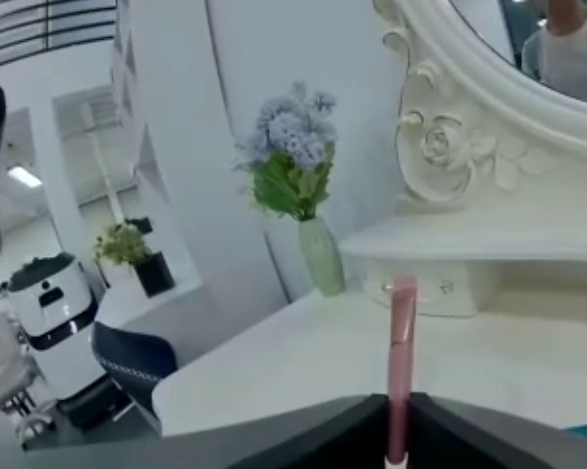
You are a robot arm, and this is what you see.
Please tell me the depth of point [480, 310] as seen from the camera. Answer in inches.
10.2 in
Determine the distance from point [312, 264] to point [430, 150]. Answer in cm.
24.2 cm
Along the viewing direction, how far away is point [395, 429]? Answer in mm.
87 mm
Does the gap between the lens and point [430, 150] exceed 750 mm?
no
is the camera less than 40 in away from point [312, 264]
yes
